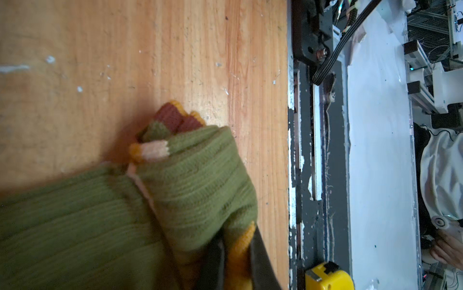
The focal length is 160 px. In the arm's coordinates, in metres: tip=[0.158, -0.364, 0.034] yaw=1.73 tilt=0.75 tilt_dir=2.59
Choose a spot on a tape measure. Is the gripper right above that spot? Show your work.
Tape measure: at (325, 277)
Where the gripper would land: (215, 220)
Offset right in the picture ~ 0.113 m
Offset up in the picture ~ -0.070 m
Picture right, in the arm's axes = (cos(yaw), sin(yaw)) = (cos(1.73), sin(1.73)) = (-0.159, 0.987)
Picture up, in the arm's axes = (-sin(yaw), cos(yaw)) = (-0.987, -0.159)
Move = offset right * picture right + offset up * picture up = 0.113 * (-0.159, 0.987) + (-0.070) * (-0.987, -0.159) = (0.051, 0.123) m
Target = tip + move = (0.158, -0.364) + (0.051, 0.123) = (0.209, -0.241) m
Distance to move = sqrt(0.051**2 + 0.123**2) = 0.133 m
Lined up (within 0.02 m)? 0.133 >= 0.02, so no
